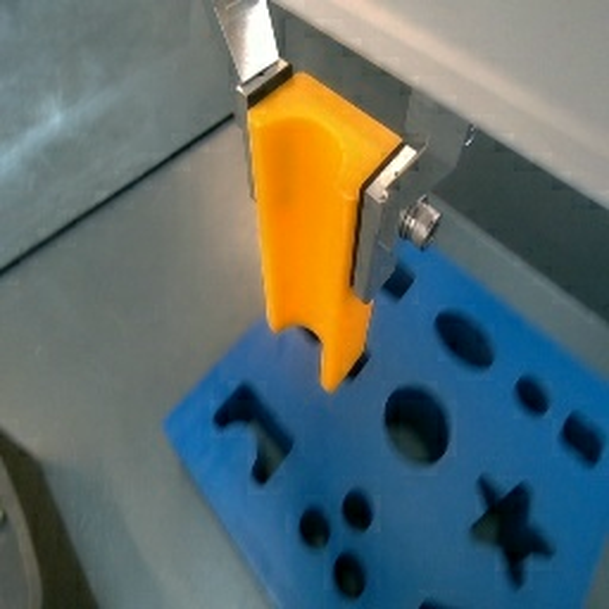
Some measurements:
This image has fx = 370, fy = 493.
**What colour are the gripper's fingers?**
Metallic silver-grey

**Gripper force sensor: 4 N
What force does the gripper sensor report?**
4 N

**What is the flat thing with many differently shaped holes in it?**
It is a board with cutouts, like a shape-sorting or peg board.

**distance from the orange arch block seen at (298, 227) to the surface at (431, 496) (meters)?**
approx. 0.150 m

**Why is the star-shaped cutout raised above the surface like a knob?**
It isn't raised; the star shape is a hole cut into the surface.

